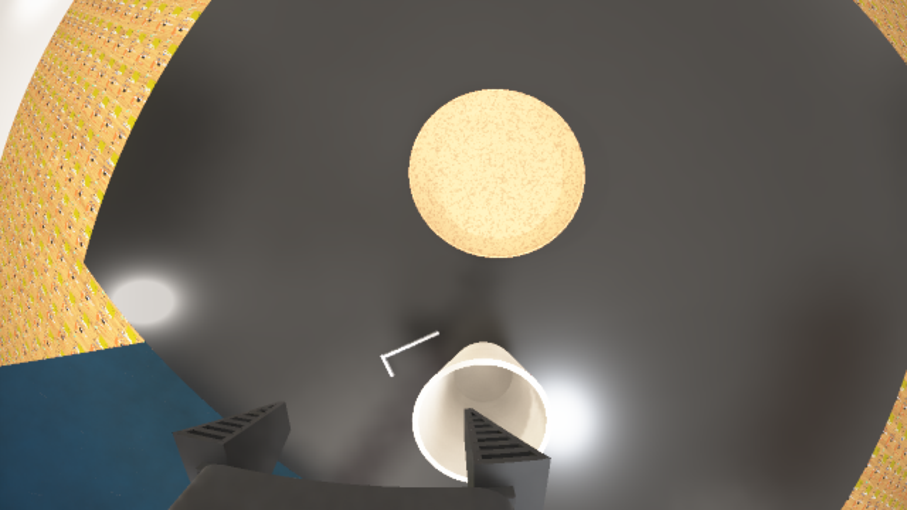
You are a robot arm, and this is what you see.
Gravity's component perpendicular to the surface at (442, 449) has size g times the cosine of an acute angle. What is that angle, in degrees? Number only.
84
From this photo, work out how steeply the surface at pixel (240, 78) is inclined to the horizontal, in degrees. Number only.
0
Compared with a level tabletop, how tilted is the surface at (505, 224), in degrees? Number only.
0
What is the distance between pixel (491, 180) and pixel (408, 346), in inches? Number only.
6
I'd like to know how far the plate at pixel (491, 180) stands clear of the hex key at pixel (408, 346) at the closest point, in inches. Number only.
3
